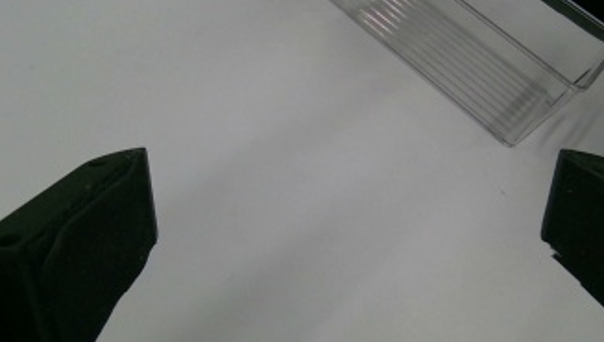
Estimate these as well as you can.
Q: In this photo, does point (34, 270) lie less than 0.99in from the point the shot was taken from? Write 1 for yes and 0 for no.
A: 0
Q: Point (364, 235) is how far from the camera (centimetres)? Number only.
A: 25.1
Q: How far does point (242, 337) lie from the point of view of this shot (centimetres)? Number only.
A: 20.8
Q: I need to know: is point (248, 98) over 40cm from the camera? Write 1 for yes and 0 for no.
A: 0
